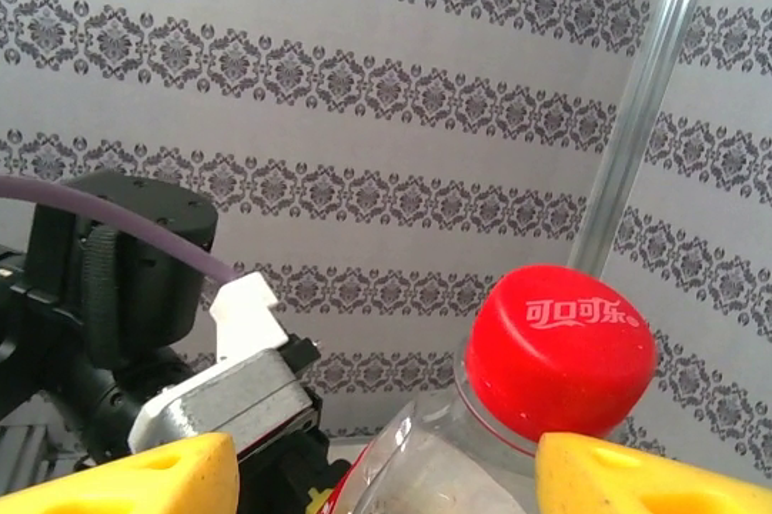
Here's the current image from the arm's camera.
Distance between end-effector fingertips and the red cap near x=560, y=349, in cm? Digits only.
3.3

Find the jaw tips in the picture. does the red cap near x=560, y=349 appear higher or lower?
higher

